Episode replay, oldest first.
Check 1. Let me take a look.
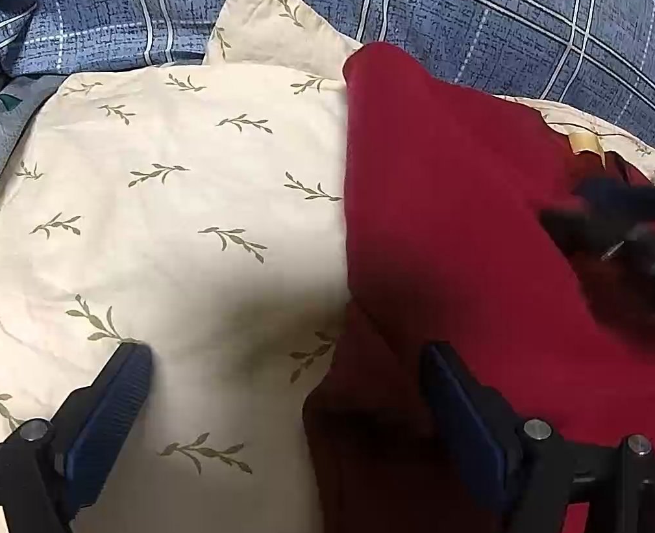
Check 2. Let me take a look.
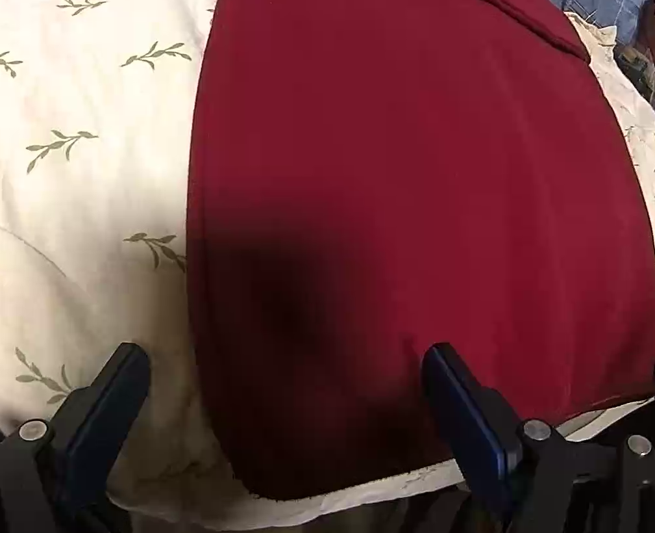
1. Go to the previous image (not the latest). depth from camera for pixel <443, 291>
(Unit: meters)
0.135
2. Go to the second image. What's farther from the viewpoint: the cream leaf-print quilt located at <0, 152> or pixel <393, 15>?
pixel <393, 15>
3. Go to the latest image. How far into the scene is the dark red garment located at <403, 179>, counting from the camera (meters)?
0.152
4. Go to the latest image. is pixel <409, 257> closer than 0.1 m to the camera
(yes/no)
No
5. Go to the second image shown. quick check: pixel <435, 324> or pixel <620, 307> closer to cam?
pixel <435, 324>
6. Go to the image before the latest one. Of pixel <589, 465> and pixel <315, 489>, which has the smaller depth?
pixel <589, 465>
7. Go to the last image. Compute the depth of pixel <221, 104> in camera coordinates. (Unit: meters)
0.129
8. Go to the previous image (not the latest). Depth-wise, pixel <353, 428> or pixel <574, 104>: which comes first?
pixel <353, 428>
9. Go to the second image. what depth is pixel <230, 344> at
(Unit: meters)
0.112
